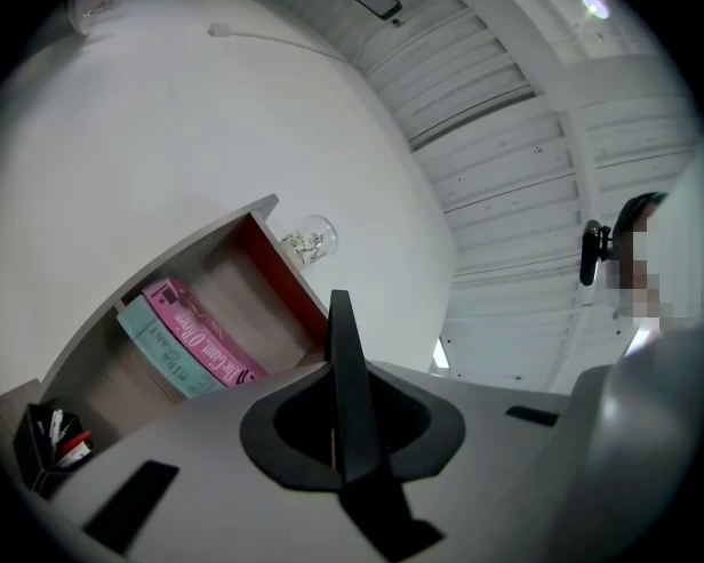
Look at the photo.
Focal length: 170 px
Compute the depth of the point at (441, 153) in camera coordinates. 104.0 centimeters
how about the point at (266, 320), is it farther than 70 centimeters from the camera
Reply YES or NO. NO
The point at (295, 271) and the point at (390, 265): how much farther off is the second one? 42.4 centimeters
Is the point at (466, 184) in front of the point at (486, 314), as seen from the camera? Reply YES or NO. YES
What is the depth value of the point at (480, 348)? 227.5 centimeters
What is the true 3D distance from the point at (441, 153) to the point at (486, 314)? 193.5 centimeters
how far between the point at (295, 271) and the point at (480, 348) 311.6 centimeters
